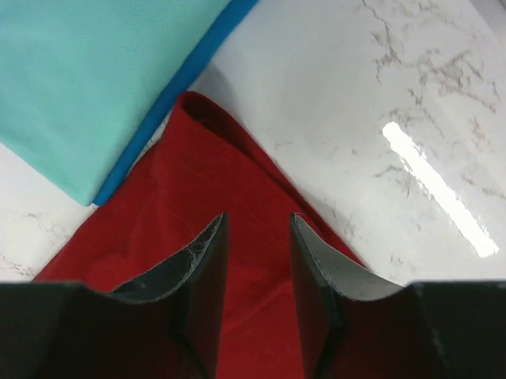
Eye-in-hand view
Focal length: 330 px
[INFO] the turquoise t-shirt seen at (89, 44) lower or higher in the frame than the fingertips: Higher
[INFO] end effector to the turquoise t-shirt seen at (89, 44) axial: 6.7 cm
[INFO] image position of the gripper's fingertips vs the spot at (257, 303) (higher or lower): Higher
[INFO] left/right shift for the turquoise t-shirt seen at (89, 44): Left 7.9 cm
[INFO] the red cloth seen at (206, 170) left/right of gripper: Left
